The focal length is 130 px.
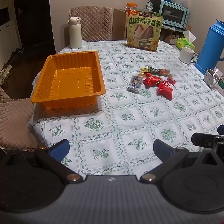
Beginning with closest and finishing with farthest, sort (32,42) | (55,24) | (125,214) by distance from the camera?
1. (125,214)
2. (55,24)
3. (32,42)

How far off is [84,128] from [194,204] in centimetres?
32.4

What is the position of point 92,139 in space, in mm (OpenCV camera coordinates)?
(-48, 71, 320)

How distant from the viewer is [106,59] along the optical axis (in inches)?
22.52

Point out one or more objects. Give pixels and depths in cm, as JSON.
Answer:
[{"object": "table", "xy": [149, 120], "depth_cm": 36.7}]

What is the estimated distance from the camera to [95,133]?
1.085 feet

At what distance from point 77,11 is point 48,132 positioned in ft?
3.973

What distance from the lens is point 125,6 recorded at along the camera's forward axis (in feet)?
3.629

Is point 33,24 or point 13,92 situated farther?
point 33,24

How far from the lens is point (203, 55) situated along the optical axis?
1.805 ft

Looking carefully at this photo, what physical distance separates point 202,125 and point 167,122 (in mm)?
148

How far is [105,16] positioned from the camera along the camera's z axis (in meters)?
1.035

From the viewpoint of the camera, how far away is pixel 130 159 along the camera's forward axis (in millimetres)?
292

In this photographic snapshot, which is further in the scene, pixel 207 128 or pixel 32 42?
pixel 32 42

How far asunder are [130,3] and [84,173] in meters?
1.551

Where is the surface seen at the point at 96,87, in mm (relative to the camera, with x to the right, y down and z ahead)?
(-52, -81, 417)

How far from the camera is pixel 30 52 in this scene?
217.3 cm

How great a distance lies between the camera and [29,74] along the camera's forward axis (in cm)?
168.3
